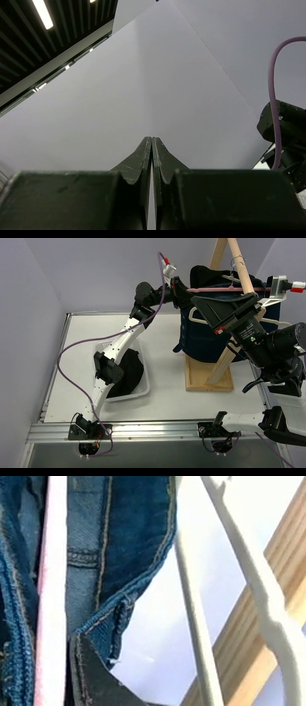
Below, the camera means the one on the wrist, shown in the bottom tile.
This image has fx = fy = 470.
(1) Okay, the denim garment near <126, 476> versus the surface at <22, 598>: which one's closer to the camera? Tell me briefly.
Solution: The surface at <22, 598>, by the look of it.
(2) How far away does the surface at <47, 670> sit from the point where this was shot? Tell me briefly.
Solution: Looks like 106 millimeters.
(3) What's the distance from my viewpoint to the surface at <17, 657>? Tell me briefly.
Solution: It's 107 millimeters away.
